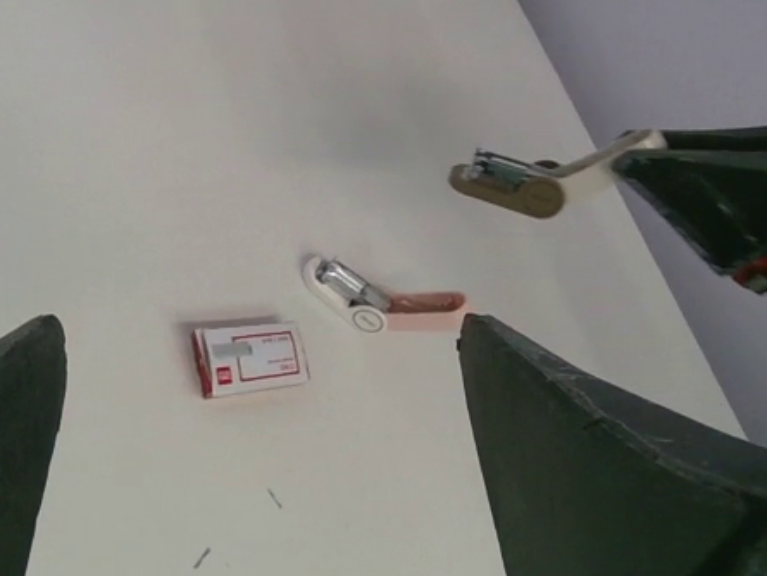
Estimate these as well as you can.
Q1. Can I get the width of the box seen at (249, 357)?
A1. around 1.5 in

